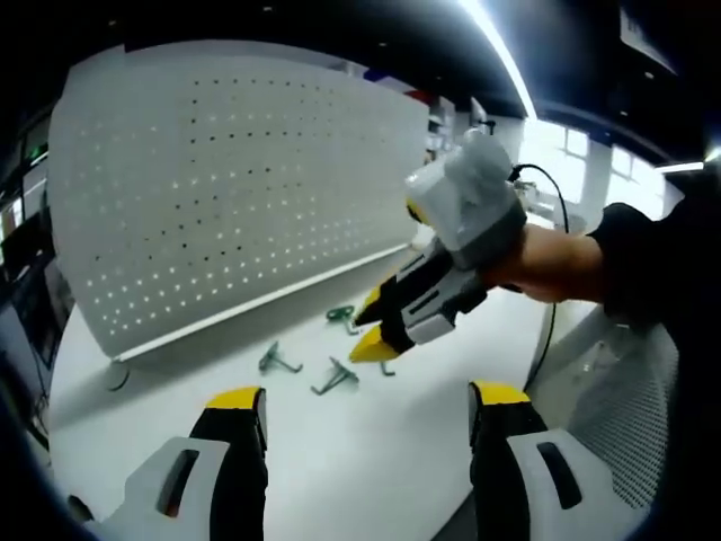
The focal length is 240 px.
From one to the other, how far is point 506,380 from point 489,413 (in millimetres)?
225

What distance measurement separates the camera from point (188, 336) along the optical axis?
0.893 feet

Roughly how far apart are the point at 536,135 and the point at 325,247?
18.607ft

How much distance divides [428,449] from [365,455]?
59 mm

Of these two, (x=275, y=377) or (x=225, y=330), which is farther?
(x=225, y=330)

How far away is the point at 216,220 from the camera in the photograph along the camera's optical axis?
262mm

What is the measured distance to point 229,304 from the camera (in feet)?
1.043

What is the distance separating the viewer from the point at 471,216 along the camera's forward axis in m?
0.128

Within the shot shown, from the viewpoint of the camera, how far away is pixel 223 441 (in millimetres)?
57

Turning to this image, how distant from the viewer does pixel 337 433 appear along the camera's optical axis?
19.1 centimetres

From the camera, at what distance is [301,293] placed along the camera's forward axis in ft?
1.293

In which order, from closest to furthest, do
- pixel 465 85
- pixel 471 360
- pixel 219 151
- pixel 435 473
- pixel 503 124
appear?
pixel 435 473
pixel 219 151
pixel 471 360
pixel 465 85
pixel 503 124

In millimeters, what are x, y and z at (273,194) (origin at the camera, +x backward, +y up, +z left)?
(-308, 115, 129)

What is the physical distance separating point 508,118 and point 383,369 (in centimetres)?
596.5

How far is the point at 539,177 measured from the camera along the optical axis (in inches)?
141.36

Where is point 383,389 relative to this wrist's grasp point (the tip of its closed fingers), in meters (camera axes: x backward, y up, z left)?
(-0.116, -0.074, -0.023)

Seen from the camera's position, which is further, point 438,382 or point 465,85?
point 465,85

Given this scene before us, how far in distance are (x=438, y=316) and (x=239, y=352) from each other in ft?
0.814

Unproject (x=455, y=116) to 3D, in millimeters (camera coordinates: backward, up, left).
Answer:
(-4175, 3518, -2018)

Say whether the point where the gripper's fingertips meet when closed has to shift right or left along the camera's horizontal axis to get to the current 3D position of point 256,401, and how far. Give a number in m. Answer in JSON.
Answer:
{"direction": "left", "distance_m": 0.045}

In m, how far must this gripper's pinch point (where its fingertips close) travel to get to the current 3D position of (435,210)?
0.101

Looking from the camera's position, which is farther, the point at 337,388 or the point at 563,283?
the point at 337,388

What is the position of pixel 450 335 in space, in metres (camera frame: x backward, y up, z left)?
(-0.323, -0.086, -0.123)

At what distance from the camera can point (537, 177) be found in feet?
11.821

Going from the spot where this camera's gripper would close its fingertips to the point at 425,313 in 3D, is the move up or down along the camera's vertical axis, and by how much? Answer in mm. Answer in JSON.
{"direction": "up", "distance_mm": 23}

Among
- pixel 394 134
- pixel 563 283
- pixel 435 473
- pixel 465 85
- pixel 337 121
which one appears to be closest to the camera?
pixel 563 283

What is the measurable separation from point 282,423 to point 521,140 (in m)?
5.870
